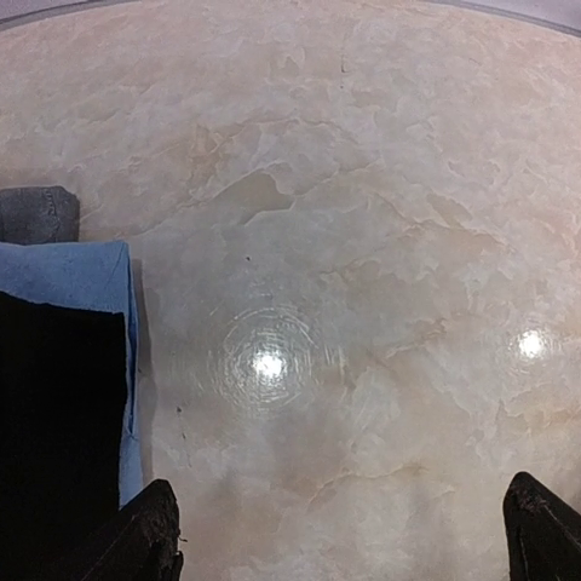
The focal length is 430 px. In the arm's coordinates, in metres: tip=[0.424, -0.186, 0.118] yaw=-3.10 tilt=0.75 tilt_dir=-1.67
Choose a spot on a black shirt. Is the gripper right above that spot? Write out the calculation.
Black shirt: at (21, 425)
Going straight down, the gripper lands at: (311, 459)
Gap right in the picture ≈ -0.118 m
Gap up in the picture ≈ 0.012 m
Picture right, in the arm's axes = (cos(yaw), sin(yaw)) = (cos(-3.10), sin(-3.10)) = (-0.999, -0.042)
Picture up, in the arm's axes = (-sin(yaw), cos(yaw)) = (0.042, -0.999)
Move = gap right × picture right + gap up × picture up = -0.118 × (-0.999, -0.042) + 0.012 × (0.042, -0.999) = (0.118, -0.007) m
New position = tip + move = (0.424, -0.186) + (0.118, -0.007) = (0.542, -0.193) m
Length of the move = √(0.118² + (-0.007)²) = 0.118 m
Lined up (within 0.02 m)? 0.118 ≥ 0.02, so no
